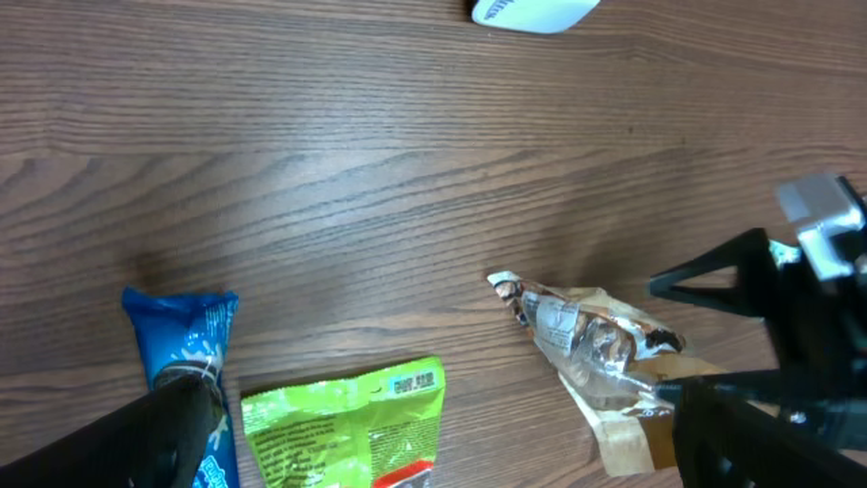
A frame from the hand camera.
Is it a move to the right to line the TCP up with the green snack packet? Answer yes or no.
no
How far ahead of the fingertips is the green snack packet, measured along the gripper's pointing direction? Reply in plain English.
Depth-wise, along the approach, the green snack packet lies in front of the fingers by 0.143 m.
